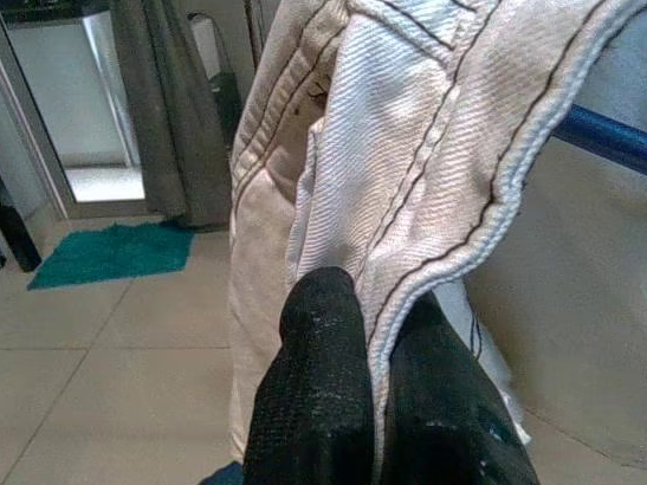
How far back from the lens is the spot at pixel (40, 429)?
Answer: 97.6 cm
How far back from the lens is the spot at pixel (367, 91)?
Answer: 8.6 cm
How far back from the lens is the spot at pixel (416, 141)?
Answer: 8.4 cm
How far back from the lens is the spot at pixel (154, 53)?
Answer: 117.9 cm
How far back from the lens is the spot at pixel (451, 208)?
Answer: 7.4 cm
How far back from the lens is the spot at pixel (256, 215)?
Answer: 16.0 cm
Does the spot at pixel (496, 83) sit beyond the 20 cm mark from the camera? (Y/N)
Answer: N
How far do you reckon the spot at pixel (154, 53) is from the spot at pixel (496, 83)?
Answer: 126.9 cm
